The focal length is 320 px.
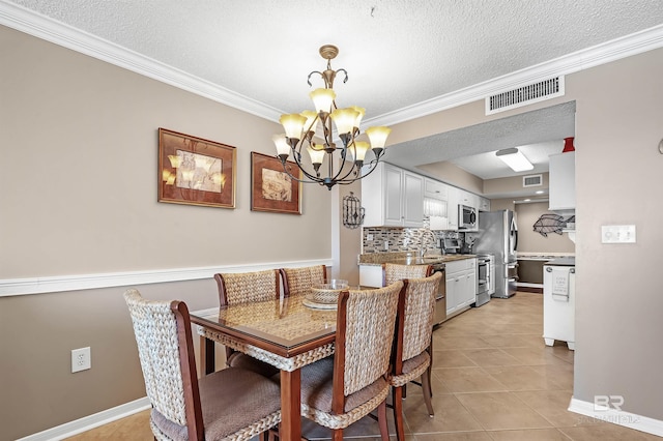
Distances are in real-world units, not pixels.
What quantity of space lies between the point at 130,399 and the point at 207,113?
2.18 m

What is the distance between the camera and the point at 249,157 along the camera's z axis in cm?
293

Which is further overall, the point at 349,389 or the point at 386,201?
the point at 386,201

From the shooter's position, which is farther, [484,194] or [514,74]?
[484,194]

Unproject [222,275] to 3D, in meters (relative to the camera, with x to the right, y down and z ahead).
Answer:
(-0.69, 0.35, 2.00)

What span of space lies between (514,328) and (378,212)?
91.3 inches

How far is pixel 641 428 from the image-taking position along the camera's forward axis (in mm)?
1917

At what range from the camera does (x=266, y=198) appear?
3.04 m

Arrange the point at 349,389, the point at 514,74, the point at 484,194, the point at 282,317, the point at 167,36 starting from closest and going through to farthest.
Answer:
1. the point at 349,389
2. the point at 282,317
3. the point at 167,36
4. the point at 514,74
5. the point at 484,194

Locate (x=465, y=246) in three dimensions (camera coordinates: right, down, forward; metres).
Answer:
(2.76, 0.54, 6.50)

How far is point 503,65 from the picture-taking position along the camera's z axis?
2311 mm

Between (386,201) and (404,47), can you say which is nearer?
(404,47)

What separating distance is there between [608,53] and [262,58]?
7.58ft

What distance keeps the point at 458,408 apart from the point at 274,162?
8.35ft

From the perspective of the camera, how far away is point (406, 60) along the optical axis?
2.24m

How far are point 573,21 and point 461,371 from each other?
2.67m

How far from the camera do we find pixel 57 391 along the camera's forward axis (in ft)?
6.09

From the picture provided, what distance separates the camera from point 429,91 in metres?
2.71

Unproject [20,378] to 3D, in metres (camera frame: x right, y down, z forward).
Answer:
(-1.72, 0.87, 1.75)

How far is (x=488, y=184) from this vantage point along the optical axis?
6.93 meters

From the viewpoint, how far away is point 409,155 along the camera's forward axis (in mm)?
3674

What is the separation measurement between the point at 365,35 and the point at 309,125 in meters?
0.64

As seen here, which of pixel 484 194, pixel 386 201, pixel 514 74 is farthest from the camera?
pixel 484 194
